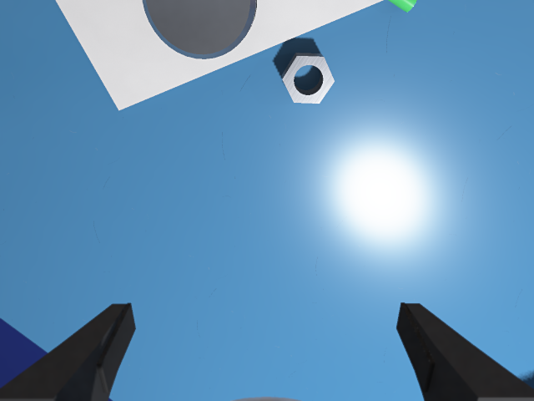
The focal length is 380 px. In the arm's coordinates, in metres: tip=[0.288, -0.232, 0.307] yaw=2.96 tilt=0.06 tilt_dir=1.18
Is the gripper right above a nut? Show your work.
Nut: pixel (314, 92)
Going straight down, the gripper lands at: (269, 122)
Gap right in the image ≈ 0.039 m
Gap up in the image ≈ 0.032 m
Image right, in the arm's axes = (cos(yaw), sin(yaw)) = (cos(2.96), sin(2.96)) = (-0.984, 0.181)
Image up, in the arm's axes = (-sin(yaw), cos(yaw)) = (-0.181, -0.984)
Move = gap right · image right + gap up · image up = 0.039 · (-0.984, 0.181) + 0.032 · (-0.181, -0.984) = (-0.044, -0.024) m
Target = tip + move = (0.288, -0.232) + (-0.044, -0.024) = (0.244, -0.256) m
Distance to move = √((-0.044)² + (-0.024)²) = 0.050 m
Lined up (within 0.02 m)? 0.050 ≥ 0.02, so no
